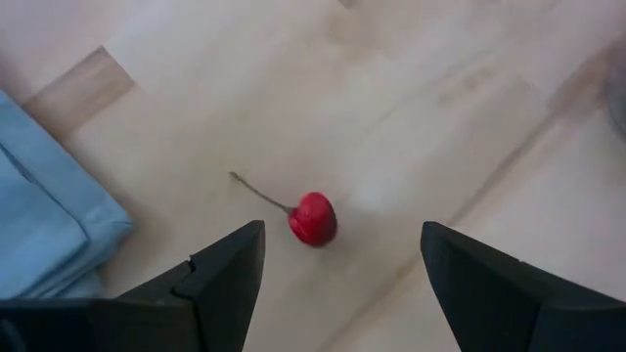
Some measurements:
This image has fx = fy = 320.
> hey, is the gripper to the right of the folded grey-blue cloth at [44, 220] right now? Write 1 for yes and 0 for no.
1
> in this photo, which way does the stem at [262, 196] have to slide to end up at the folded grey-blue cloth at [44, 220]: right or left?
Left.
